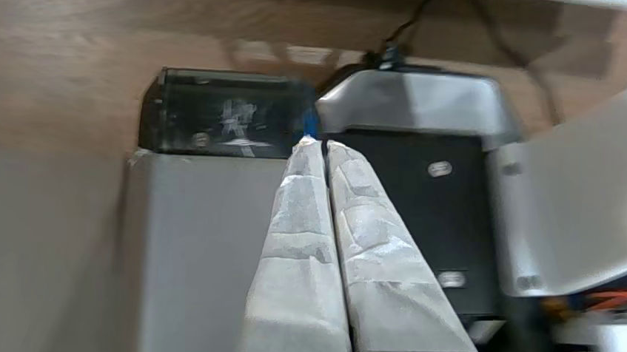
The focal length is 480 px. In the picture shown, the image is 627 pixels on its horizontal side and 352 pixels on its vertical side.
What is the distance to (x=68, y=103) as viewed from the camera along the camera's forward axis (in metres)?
0.973

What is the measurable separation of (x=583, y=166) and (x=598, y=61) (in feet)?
3.088

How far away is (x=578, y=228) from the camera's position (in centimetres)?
38.3

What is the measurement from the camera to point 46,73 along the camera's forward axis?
3.098 ft

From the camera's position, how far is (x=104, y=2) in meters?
0.919

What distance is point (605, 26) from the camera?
3.724 feet

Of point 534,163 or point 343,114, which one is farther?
point 343,114

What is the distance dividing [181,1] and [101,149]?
1.175ft

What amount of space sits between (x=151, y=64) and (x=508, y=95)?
31.44 inches

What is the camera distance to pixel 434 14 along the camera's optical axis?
1051mm

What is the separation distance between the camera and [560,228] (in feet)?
1.294

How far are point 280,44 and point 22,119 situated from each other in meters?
0.561

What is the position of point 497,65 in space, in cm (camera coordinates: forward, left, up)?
(111.4, -40.8, 24.8)

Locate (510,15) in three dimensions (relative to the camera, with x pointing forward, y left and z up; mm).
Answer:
(1083, -426, 349)

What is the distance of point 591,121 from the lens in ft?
1.233

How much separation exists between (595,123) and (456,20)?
2.491ft

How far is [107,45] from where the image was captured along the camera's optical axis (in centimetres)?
94.7

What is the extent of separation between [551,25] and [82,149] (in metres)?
1.063

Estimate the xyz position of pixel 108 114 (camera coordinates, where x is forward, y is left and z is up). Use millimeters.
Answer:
(995, 436, 130)

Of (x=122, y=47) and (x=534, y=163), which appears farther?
(x=122, y=47)

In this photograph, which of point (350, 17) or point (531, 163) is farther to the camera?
point (350, 17)
